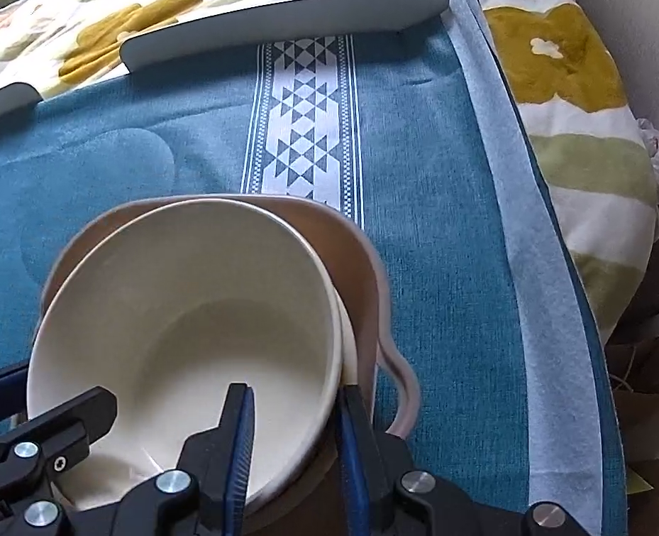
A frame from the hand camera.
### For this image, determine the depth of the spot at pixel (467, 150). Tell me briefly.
Around 22.6 centimetres.

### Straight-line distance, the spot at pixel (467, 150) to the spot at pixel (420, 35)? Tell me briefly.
roughly 10.5 centimetres

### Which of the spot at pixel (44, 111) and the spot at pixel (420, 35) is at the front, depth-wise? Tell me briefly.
The spot at pixel (420, 35), by the look of it.

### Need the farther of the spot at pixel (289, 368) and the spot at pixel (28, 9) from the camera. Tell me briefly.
The spot at pixel (28, 9) is further.

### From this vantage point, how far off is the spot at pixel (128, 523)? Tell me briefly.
5.8 centimetres, roughly.

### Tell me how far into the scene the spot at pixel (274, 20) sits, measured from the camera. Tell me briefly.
The depth is 27.4 centimetres.

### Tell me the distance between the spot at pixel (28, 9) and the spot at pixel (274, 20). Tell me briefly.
Looks like 104.9 centimetres.

